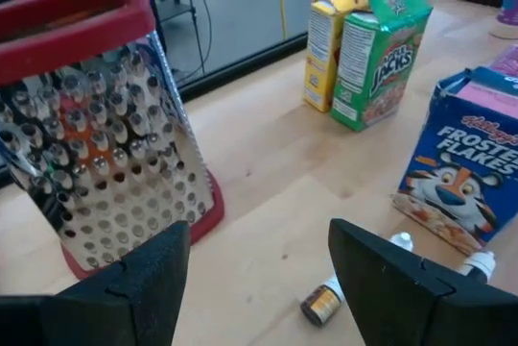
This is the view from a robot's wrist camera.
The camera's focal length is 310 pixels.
**pointing at the grater near (65, 89): required horizontal and vertical move
No need to be exact.**
left by 0.10 metres; up by 0.04 metres

**Camera frame question: should the TCP go up or down to point at the small bottle near (477, 268)?**
down

**My fingers vs the small bottle near (477, 268): how far apart, left to right? No need to be exact.**
right by 0.17 metres

**Project the fingertip-to-small bottle near (477, 268) vector onto the approach axis: how long is it? No need to be exact.**
~0.09 metres

